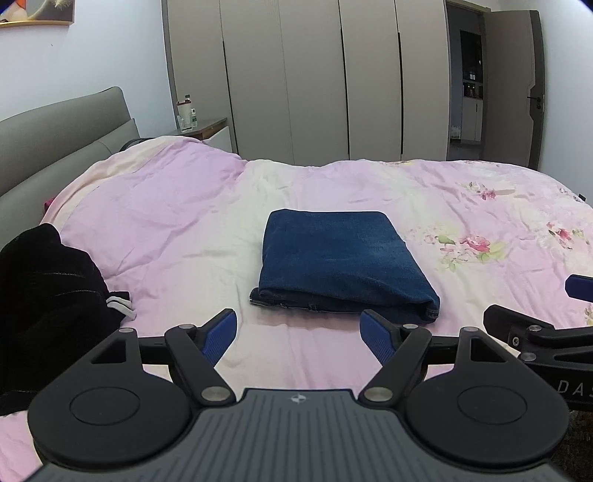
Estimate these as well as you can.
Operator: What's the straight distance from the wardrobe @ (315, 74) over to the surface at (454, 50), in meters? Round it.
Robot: Around 3.39 m.
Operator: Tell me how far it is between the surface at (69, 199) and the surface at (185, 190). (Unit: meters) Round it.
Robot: Looks like 0.34 m.
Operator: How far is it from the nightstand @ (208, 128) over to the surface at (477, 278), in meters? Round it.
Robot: About 1.46 m.
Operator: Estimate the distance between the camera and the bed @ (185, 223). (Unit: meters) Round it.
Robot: 0.61 m or so.
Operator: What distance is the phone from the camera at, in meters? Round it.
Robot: I don't see the phone anywhere in the frame.
